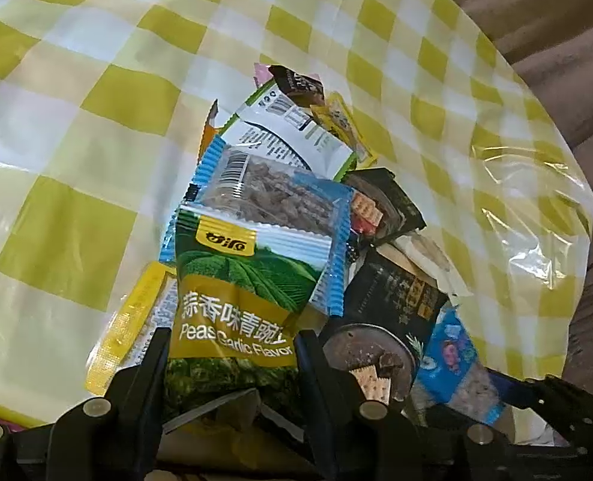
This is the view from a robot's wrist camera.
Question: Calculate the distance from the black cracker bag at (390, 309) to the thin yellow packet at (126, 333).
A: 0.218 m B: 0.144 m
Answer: B

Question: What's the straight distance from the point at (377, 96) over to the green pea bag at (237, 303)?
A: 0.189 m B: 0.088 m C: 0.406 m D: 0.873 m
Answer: C

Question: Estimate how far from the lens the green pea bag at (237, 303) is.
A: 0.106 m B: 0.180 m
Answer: A

